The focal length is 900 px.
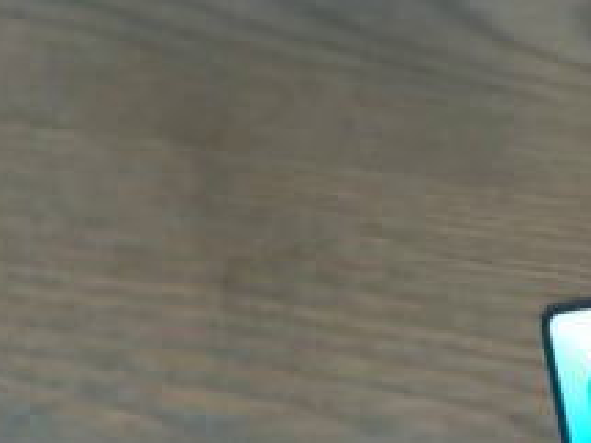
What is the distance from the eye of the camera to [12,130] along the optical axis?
18.01 inches

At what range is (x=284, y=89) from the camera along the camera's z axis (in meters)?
0.482

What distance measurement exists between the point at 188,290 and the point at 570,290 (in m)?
0.201

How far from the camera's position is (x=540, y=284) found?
47.1 centimetres

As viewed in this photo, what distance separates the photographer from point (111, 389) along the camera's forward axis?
1.411ft

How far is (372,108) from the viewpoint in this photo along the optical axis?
0.485 metres

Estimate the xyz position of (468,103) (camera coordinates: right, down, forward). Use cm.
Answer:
(9.8, -6.6, 49.4)

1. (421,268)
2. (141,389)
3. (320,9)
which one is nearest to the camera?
(141,389)

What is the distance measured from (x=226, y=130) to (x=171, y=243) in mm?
66

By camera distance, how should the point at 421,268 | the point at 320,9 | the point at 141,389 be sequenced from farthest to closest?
the point at 320,9 → the point at 421,268 → the point at 141,389

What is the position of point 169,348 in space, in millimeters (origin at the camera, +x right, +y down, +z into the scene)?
(-58, 60, 438)

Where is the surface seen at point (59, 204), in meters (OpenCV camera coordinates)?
(-0.111, -0.008, 0.450)

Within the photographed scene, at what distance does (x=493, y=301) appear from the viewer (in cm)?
46.5

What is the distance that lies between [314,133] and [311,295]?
0.087 metres

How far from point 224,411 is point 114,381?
0.171 feet

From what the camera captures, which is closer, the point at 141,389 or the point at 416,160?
the point at 141,389

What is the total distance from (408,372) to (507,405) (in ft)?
0.180

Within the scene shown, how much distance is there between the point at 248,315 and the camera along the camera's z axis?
0.448 meters

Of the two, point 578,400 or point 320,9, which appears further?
point 320,9

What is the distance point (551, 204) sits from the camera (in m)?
0.484

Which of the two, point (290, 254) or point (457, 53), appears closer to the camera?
point (290, 254)

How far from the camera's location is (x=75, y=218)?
450 millimetres

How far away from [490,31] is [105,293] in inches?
10.08
